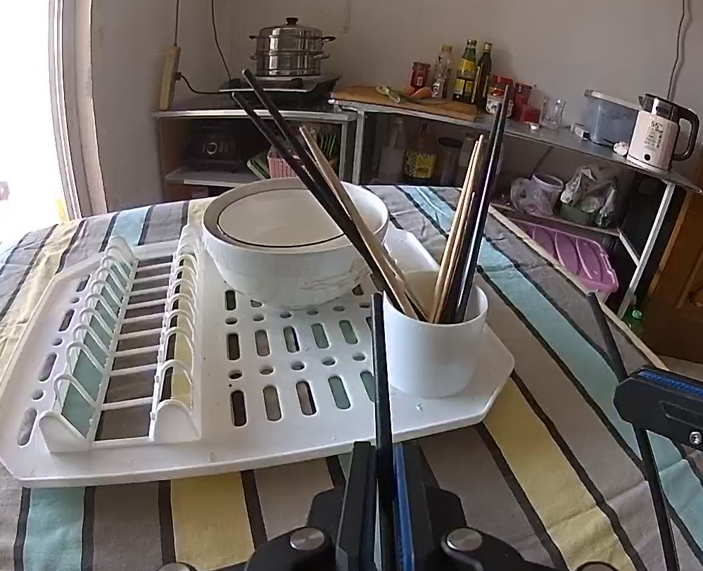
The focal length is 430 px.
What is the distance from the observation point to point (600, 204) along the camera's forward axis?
4.715ft

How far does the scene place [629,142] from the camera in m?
1.177

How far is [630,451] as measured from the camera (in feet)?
0.820

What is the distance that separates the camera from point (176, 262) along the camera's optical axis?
412mm

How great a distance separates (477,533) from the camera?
0.072 metres

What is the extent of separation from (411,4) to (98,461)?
172.2cm

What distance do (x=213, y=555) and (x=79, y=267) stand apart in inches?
13.63

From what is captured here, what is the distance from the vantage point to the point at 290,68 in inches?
52.97

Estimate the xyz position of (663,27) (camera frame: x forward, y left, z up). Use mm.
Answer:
(1128, -1152, 1069)

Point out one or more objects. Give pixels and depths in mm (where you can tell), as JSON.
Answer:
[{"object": "white drying rack", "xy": [253, 434], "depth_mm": 247}, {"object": "white cup", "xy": [435, 343], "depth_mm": 253}, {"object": "black chopstick", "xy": [381, 371]}, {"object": "white bowl", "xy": [288, 250], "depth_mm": 302}, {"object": "striped cloth", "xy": [76, 553], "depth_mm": 170}, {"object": "kettle", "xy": [661, 131], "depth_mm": 993}]

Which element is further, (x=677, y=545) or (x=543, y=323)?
(x=543, y=323)

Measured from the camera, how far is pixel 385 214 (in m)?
0.356

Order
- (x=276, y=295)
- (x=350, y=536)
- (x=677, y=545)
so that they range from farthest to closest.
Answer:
(x=276, y=295), (x=677, y=545), (x=350, y=536)

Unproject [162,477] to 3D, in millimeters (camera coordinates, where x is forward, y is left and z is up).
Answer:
(211, 110, -104)

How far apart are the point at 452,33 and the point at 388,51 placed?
0.254 metres

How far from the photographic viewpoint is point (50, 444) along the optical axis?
210 mm

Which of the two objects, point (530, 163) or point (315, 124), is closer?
point (315, 124)

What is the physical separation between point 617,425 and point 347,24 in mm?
1696
